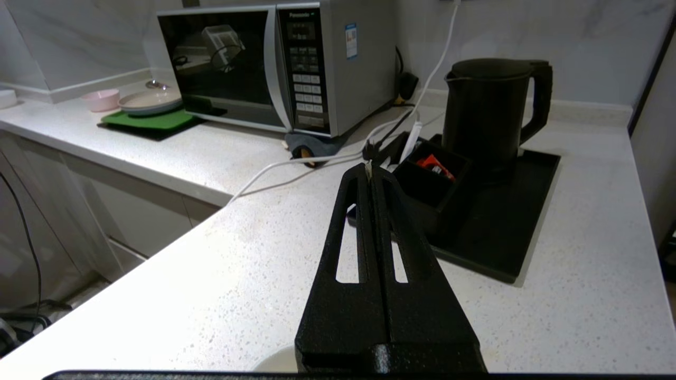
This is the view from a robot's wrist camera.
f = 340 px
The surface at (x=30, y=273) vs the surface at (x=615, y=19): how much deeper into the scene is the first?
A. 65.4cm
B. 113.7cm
A.
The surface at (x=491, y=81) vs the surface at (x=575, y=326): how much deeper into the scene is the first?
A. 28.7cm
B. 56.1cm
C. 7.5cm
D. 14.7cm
D.
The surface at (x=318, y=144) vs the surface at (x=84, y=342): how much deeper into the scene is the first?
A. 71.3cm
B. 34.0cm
B.
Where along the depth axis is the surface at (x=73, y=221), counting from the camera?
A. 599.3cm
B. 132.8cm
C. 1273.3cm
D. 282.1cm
B.
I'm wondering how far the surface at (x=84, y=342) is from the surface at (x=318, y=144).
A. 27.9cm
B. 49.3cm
B.
